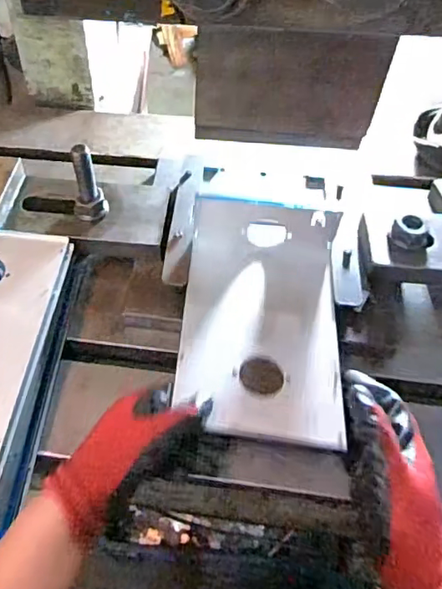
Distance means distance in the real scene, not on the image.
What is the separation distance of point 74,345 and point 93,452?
0.16 metres

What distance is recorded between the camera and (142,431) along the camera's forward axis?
17.44 inches

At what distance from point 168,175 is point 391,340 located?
31.7 cm

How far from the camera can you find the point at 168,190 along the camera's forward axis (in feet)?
2.07

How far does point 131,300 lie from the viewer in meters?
0.59

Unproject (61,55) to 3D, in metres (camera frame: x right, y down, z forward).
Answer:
(-0.235, -0.352, 0.722)

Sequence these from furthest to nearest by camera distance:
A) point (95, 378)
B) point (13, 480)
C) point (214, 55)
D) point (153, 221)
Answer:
point (153, 221)
point (95, 378)
point (13, 480)
point (214, 55)

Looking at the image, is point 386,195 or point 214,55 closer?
point 214,55

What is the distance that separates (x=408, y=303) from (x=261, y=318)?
0.625 feet

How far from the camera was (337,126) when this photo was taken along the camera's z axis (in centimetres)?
48.3

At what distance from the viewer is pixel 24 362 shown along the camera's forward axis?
48.9 centimetres

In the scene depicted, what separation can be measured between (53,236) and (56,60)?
0.33m

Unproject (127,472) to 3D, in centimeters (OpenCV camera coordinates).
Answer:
(-7.3, 13.2, 42.5)

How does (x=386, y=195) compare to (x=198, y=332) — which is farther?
(x=386, y=195)

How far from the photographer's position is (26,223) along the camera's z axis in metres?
0.59

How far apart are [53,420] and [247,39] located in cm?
39.3

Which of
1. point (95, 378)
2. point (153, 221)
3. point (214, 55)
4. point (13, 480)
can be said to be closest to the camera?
point (214, 55)

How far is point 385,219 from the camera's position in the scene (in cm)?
64.0

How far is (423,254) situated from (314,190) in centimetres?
13.5

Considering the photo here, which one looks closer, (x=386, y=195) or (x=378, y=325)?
(x=378, y=325)

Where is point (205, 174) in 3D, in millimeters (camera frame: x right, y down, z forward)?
(-19, -148, 642)

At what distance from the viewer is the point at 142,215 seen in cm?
60.7

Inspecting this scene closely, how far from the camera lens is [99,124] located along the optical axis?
76.1cm
